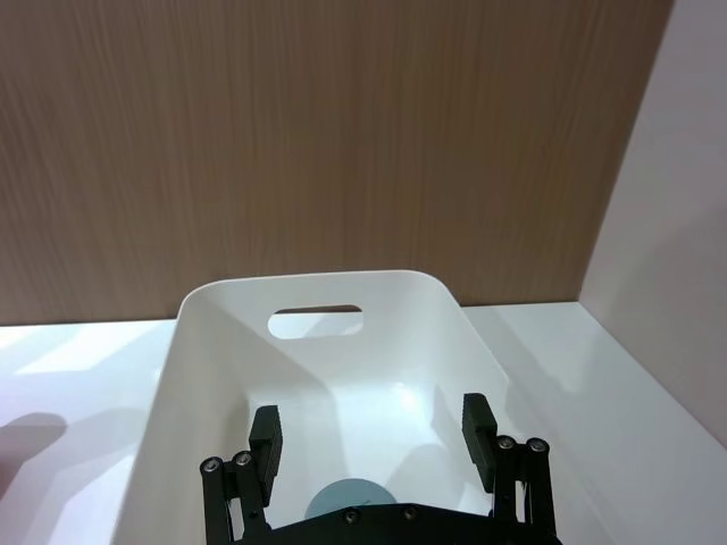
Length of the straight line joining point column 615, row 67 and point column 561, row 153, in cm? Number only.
7.9
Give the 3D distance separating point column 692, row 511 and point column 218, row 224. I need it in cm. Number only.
43.1
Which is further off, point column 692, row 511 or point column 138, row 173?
point column 138, row 173
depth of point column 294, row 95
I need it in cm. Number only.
37.0
